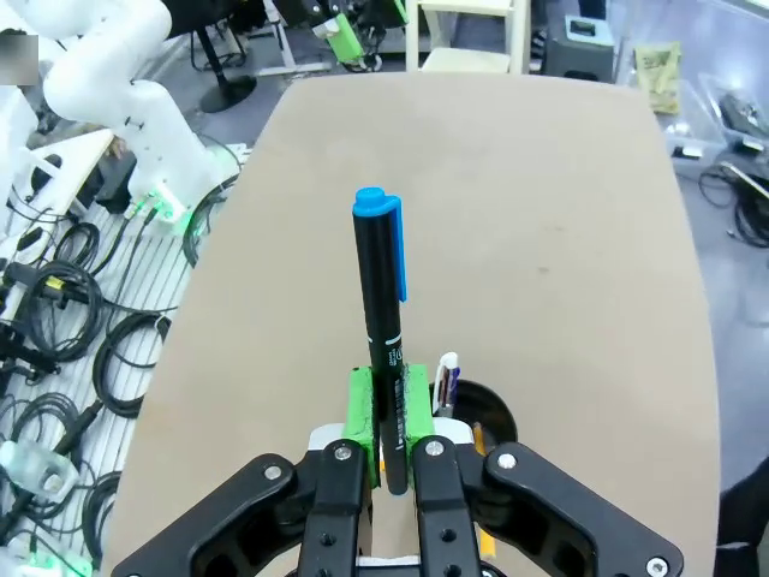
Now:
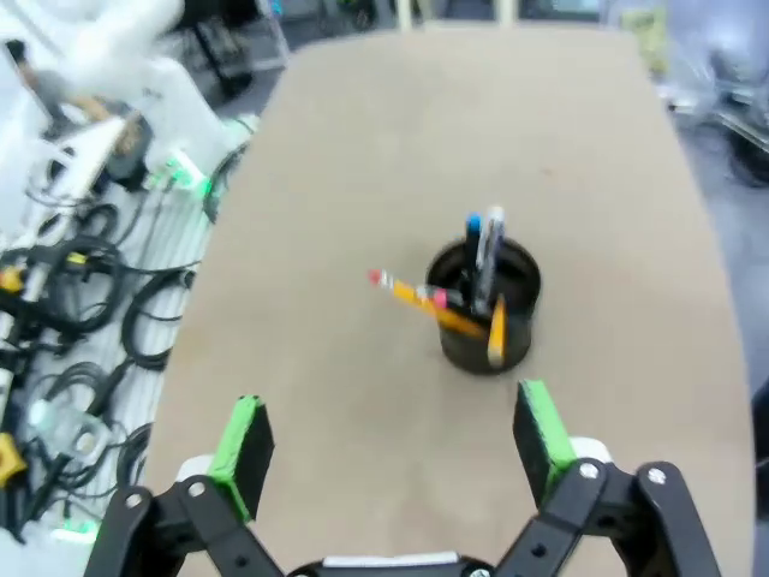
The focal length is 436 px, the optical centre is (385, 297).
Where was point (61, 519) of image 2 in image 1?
[28, 552]
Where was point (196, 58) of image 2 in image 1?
[198, 56]
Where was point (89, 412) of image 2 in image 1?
[58, 451]
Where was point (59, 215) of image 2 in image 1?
[40, 229]
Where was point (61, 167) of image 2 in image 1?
[45, 177]
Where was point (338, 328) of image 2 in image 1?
[304, 428]
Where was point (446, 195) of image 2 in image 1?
[431, 286]
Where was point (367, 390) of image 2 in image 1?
hidden
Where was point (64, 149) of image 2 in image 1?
[49, 158]
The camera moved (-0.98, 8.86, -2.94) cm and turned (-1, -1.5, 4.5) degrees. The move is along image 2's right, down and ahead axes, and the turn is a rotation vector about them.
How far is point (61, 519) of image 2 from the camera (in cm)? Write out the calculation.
Same point in image 1: (28, 552)
Lens distortion: too large to triangulate
Estimated depth ≈ 47.6 cm
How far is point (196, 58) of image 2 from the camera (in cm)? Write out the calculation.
Same point in image 1: (198, 56)
Lens distortion: too large to triangulate
Estimated depth ≈ 275.0 cm
